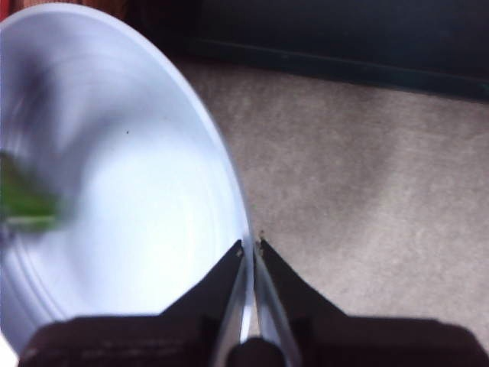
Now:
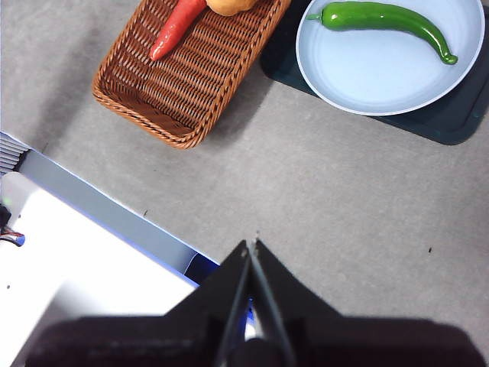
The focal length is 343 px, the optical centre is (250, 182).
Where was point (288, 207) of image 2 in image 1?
hidden
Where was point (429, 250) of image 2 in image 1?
out of view
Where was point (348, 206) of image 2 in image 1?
[337, 256]
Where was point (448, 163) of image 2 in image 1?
out of view
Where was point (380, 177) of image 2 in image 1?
[382, 196]
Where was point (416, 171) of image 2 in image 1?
[451, 173]
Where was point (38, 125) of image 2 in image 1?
out of view
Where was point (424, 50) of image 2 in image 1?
out of view
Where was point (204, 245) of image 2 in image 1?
hidden
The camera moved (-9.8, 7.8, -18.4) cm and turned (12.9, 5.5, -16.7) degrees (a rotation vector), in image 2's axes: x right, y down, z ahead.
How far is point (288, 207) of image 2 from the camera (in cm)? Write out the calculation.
In image 1: hidden, so can't triangulate
Depth ≈ 40.9 cm
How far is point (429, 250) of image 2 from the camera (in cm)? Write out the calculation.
In image 1: out of view, so can't triangulate
Depth ≈ 35.5 cm
